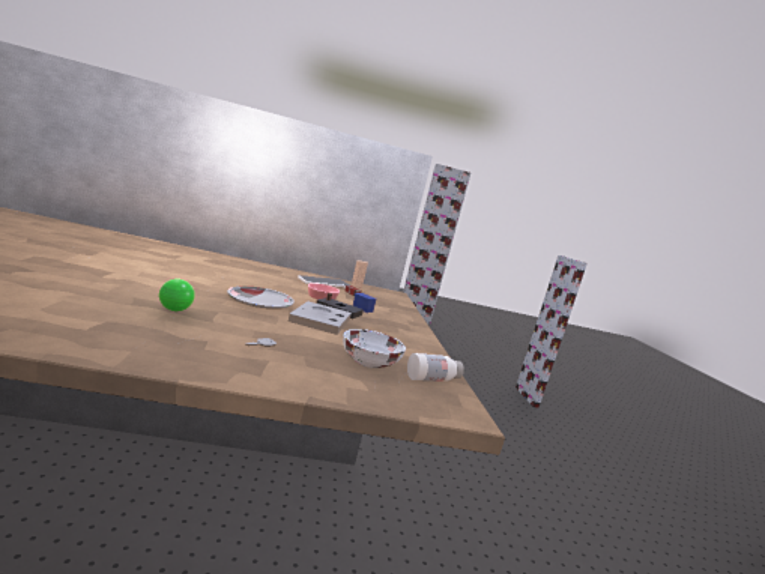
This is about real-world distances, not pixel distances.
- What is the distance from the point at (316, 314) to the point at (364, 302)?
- 19.7 centimetres.
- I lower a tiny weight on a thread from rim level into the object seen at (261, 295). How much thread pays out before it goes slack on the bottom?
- 1.0 centimetres.
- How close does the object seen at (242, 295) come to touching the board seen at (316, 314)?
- 2.3 centimetres.
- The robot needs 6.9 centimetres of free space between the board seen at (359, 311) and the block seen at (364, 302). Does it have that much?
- Nope.
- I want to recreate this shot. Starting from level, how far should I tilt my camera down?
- 11 degrees.
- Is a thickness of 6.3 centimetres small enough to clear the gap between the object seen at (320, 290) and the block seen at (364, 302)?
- Nope.
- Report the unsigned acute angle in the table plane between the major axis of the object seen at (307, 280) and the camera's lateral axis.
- 34 degrees.
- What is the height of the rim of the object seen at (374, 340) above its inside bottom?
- 3.7 centimetres.
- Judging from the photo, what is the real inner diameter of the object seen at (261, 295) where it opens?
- 13.1 centimetres.
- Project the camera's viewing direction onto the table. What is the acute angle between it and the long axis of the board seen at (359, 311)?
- 70 degrees.
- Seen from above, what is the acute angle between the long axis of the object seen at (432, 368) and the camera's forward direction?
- 66 degrees.
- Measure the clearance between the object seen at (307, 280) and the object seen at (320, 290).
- 7.8 centimetres.
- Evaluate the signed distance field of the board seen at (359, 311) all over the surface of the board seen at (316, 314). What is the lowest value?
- 1.4 centimetres.
